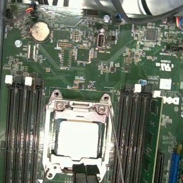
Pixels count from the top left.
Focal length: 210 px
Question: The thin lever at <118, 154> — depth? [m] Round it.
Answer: 0.25 m

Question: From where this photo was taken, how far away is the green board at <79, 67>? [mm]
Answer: 244 mm

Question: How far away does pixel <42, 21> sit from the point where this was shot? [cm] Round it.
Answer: 24 cm

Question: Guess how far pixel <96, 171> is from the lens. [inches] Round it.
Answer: 6 in

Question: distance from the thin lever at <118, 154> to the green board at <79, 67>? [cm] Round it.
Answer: 11 cm

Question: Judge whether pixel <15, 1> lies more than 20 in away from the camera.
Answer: Nope

